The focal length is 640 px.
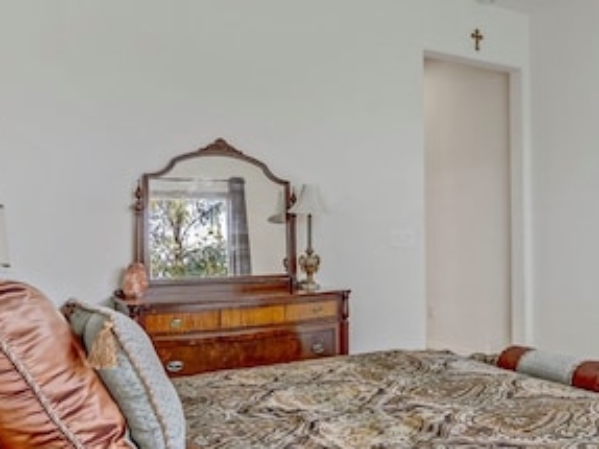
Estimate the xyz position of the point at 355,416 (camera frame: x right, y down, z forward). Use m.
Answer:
(0.15, 0.50, 1.62)

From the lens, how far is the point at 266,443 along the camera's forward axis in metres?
1.45

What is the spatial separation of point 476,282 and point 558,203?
1107 mm

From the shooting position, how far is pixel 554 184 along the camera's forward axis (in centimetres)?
465

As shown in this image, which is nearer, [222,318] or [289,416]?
[289,416]

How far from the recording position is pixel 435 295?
19.2ft

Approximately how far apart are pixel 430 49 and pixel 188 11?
1.73 m

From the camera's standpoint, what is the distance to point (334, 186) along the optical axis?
416 centimetres

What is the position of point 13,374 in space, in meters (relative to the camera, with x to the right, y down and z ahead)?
(-0.48, 0.26, 1.17)

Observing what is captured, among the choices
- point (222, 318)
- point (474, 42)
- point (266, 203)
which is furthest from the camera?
point (474, 42)

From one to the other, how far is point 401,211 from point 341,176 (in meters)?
0.52

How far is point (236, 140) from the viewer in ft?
12.8

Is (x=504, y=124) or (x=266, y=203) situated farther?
(x=504, y=124)

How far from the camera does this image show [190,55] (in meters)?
3.81

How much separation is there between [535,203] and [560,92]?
0.86m

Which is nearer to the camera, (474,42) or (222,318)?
(222,318)

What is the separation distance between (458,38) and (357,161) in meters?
1.29

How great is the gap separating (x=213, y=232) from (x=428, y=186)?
2.82 meters

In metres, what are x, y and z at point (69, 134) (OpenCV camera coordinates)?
(-1.17, -0.46, 3.54)

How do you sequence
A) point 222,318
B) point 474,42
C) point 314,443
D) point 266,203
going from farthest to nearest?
point 474,42, point 266,203, point 222,318, point 314,443

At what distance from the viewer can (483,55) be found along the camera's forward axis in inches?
186

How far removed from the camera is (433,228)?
5.91 metres

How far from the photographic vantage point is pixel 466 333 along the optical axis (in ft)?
17.9
